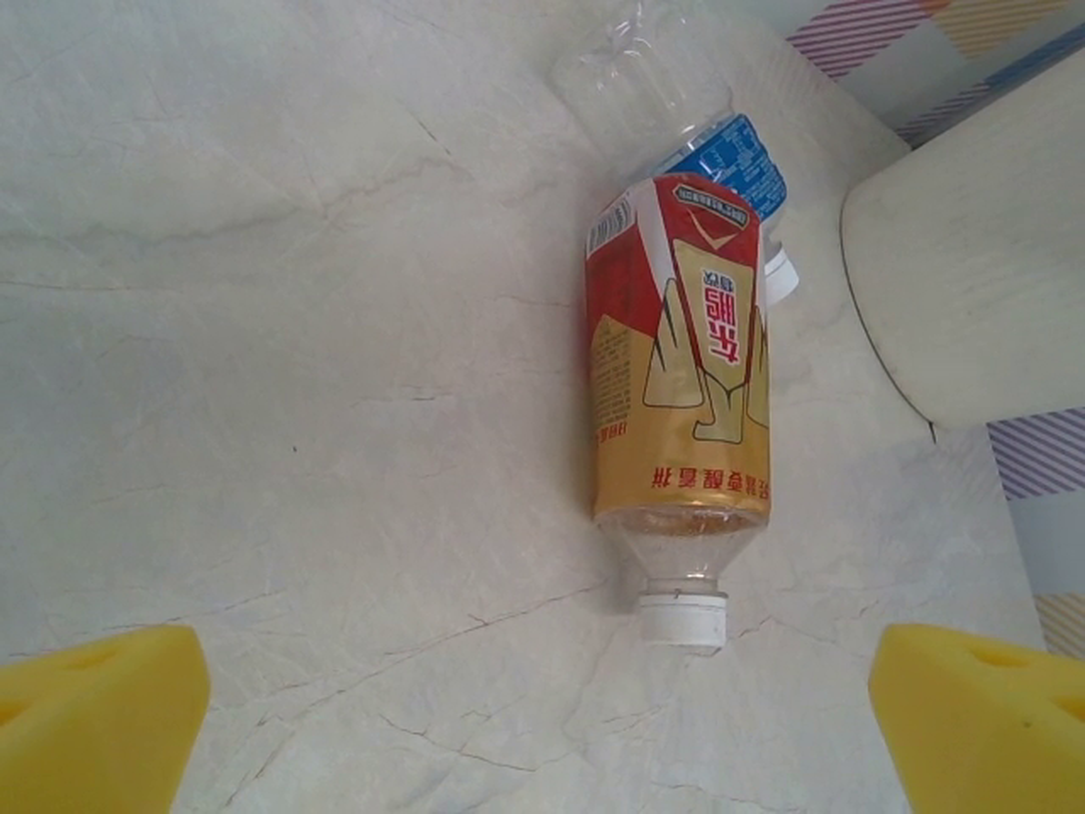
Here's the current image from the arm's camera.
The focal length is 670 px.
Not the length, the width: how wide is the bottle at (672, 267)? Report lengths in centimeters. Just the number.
6.5
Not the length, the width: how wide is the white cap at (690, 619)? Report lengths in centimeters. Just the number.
1.7
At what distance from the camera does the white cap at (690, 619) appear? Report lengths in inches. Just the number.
8.9
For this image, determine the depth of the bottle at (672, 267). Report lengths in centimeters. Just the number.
25.0
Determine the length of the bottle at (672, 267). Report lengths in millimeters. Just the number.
177
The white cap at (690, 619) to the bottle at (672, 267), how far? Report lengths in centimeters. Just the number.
12.7
